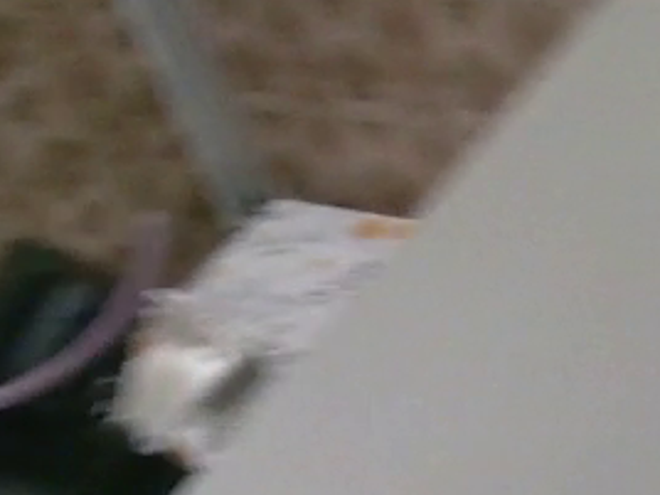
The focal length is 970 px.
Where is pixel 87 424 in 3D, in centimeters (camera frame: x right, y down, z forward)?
(-11.4, 8.5, 46.3)

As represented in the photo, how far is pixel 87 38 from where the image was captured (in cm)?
102.2

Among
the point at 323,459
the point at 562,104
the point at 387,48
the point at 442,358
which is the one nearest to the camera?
the point at 323,459

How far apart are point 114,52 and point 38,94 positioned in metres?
0.100

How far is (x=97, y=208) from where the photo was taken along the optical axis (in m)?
1.056

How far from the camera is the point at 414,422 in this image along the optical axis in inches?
12.07

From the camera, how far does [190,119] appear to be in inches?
44.21

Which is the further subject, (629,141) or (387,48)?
(387,48)

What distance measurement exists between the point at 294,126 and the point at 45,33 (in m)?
0.264

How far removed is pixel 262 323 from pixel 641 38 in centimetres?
57.8

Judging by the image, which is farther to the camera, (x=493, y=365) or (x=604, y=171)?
(x=604, y=171)

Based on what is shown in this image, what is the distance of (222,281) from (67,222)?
16.7cm

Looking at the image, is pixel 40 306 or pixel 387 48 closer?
pixel 40 306

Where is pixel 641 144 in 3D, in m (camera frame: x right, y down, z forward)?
(0.128, -0.042, 0.390)

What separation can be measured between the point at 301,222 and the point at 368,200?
0.255 ft

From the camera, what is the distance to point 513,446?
0.285m

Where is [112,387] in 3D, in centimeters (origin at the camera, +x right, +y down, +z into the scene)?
(-10.2, 6.7, 46.1)

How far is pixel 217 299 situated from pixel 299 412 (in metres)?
0.701

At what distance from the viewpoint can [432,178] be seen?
3.284 feet

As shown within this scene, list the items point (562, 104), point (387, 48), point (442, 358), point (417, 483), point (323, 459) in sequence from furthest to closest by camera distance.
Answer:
point (387, 48), point (562, 104), point (442, 358), point (323, 459), point (417, 483)

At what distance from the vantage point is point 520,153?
41.2 cm

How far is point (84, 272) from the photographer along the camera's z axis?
1.506 ft

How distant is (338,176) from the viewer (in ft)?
3.574
